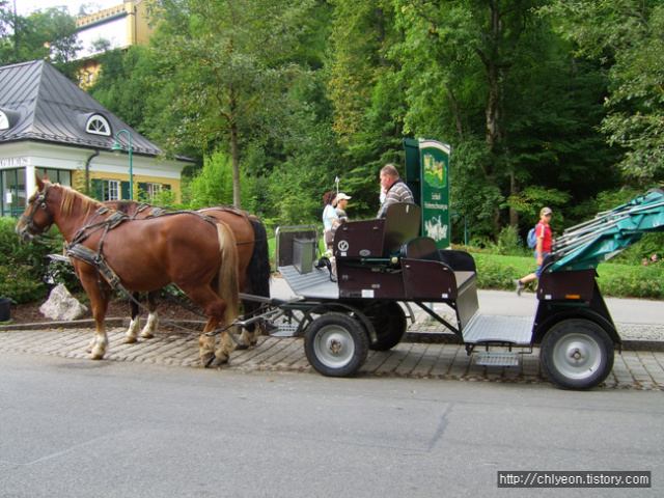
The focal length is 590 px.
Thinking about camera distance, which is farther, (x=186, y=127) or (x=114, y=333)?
(x=186, y=127)

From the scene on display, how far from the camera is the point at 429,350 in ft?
26.0

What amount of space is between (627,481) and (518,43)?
946 inches

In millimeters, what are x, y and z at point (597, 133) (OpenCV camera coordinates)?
(11708, -5109, 26266)

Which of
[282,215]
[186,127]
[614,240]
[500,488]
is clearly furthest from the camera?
[282,215]

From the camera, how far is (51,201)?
7.73 meters

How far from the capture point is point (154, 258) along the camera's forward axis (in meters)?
6.89

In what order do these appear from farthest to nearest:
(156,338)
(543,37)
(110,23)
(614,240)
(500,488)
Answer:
(110,23) > (543,37) > (156,338) > (614,240) > (500,488)

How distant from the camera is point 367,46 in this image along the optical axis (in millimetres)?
31375

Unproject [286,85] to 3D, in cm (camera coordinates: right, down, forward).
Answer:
(-102, -369, 1341)

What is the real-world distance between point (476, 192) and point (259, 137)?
541 inches

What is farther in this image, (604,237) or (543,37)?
(543,37)

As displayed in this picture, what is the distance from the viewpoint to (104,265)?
279 inches

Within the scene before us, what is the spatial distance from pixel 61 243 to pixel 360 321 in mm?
4973

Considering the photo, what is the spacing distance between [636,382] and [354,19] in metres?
28.2

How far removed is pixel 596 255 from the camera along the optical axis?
18.6 ft

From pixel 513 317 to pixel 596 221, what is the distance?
71.0 inches

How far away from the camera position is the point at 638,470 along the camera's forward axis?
3855 mm

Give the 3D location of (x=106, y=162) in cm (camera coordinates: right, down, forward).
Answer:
(-1095, -420, 2886)

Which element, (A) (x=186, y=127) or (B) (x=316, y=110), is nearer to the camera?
(A) (x=186, y=127)

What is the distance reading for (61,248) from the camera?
33.9ft

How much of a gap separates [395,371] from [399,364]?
0.36 m

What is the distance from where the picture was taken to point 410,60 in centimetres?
2505
